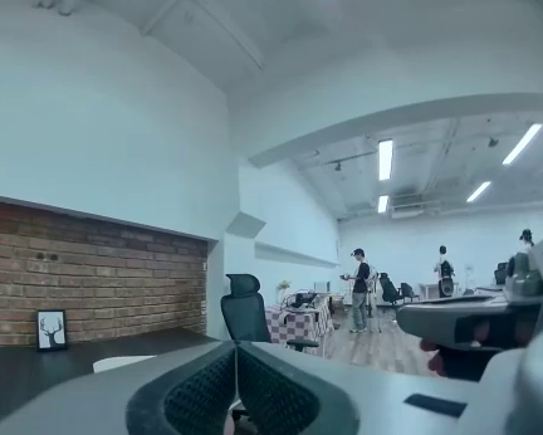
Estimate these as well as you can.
What's the camera's distance to pixel x=99, y=225?
[1] 78 centimeters
[2] 143 centimeters
1
pixel x=358, y=340 or pixel x=209, y=101 nearer to camera
[1] pixel x=358, y=340
[2] pixel x=209, y=101
2
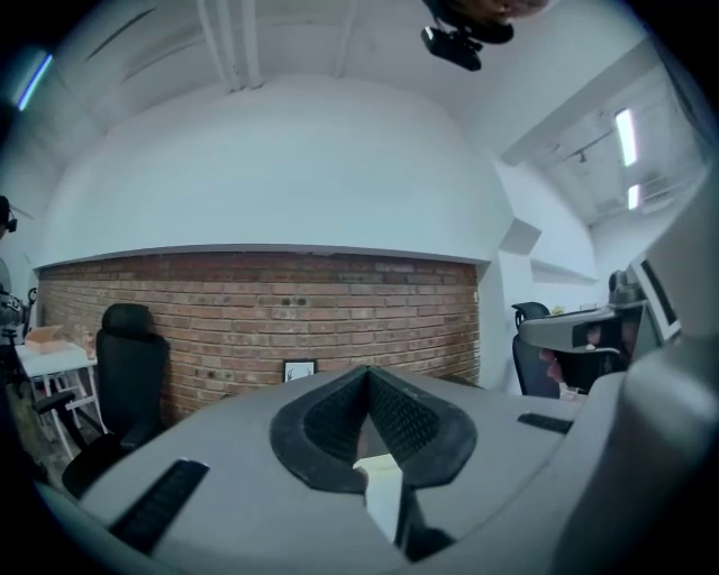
What's the camera's distance to pixel x=448, y=319?
[1] 434 centimeters
[2] 198 centimeters
[3] 90 centimeters
3
pixel x=285, y=212 or pixel x=407, y=254 nearer to camera
[1] pixel x=407, y=254
[2] pixel x=285, y=212
2
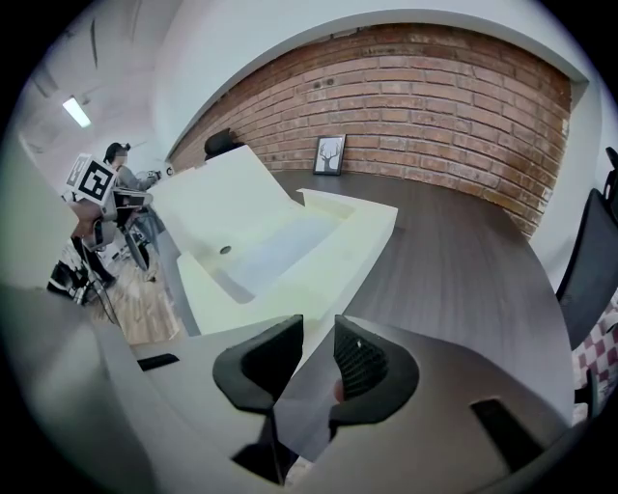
What's the camera's distance to pixel x=409, y=205?
[1] 36 centimeters
[2] 141 centimeters
[3] 71 centimeters
1
pixel x=212, y=186 or pixel x=367, y=206 nearer to camera
[1] pixel x=367, y=206
[2] pixel x=212, y=186
1
